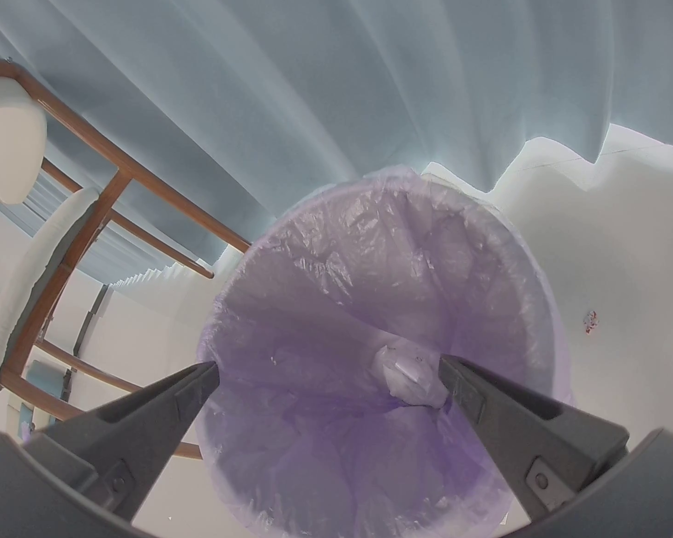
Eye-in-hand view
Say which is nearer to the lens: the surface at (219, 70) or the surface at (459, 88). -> surface at (459, 88)
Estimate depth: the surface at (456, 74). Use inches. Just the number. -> 8.2
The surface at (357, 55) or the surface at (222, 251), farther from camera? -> surface at (222, 251)
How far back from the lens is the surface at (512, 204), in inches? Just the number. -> 13.6
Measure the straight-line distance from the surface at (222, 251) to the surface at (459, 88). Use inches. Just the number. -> 28.7
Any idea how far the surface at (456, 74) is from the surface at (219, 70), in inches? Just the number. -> 14.1
